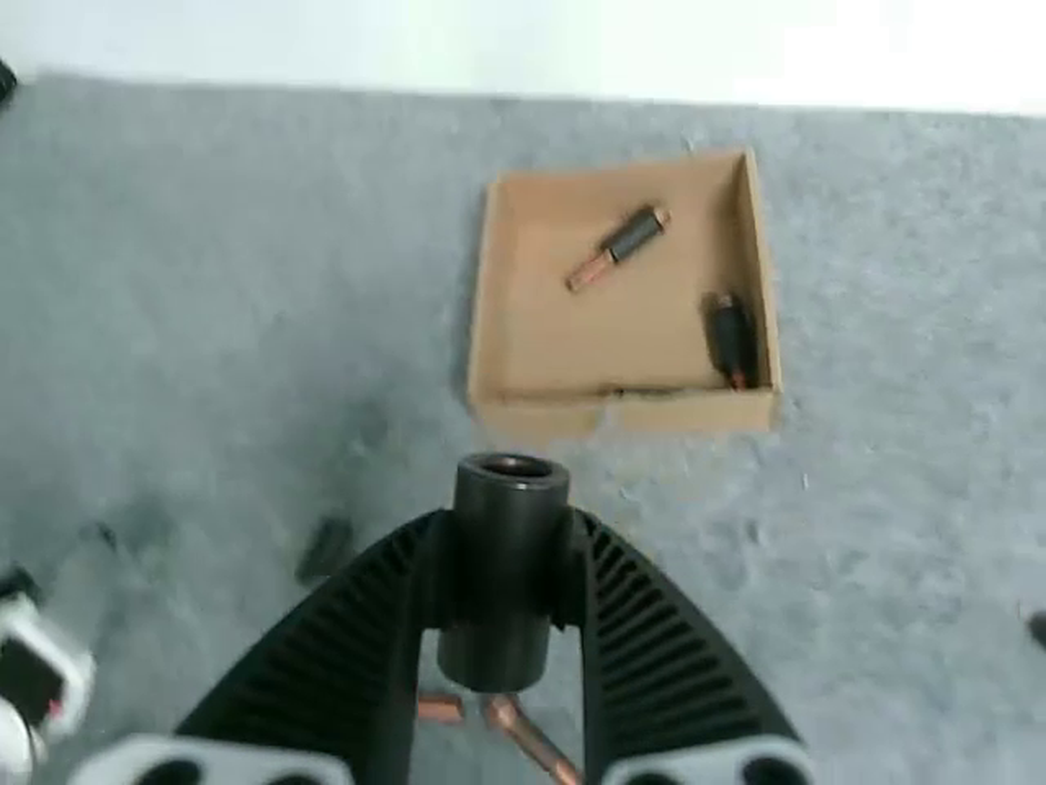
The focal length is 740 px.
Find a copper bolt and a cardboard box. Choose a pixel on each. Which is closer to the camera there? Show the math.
Copper bolt: pixel (502, 712), depth ≈ 33.4 cm
Cardboard box: pixel (615, 352), depth ≈ 41.7 cm
Depths: 33.4 < 41.7
Closer: copper bolt
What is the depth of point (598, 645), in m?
0.096
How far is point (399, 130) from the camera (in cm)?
53.7
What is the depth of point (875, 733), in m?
0.312
